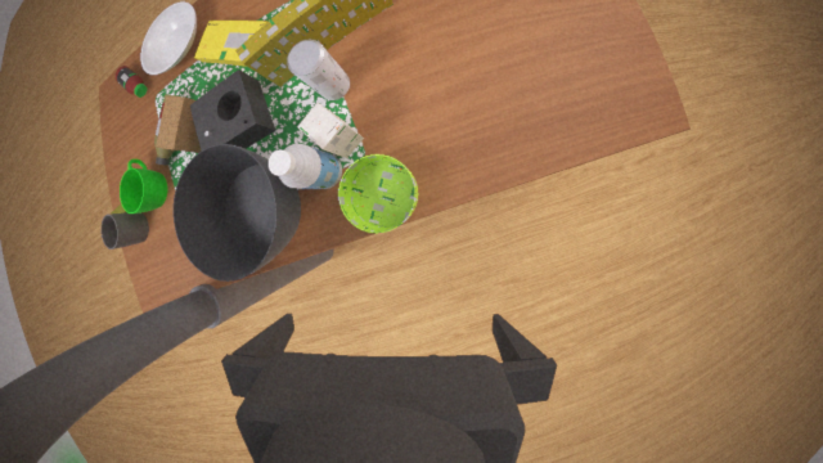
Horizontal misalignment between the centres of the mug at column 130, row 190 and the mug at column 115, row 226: 4 inches
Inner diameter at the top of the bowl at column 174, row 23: 6 inches
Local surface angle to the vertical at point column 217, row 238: 12°
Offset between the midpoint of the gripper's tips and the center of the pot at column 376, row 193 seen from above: 4 inches
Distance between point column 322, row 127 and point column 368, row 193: 6 inches
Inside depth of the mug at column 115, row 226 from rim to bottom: 4 inches
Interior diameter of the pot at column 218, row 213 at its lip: 8 inches
